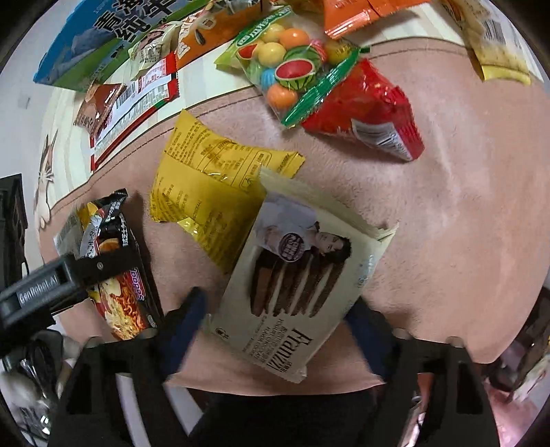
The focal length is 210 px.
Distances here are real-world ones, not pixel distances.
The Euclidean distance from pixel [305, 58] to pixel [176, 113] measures 22.9 cm.
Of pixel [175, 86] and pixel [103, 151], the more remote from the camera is pixel [103, 151].
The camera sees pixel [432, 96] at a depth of 15.1 cm.
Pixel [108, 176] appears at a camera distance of 34.9 cm.
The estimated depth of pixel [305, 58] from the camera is 18.4 cm.
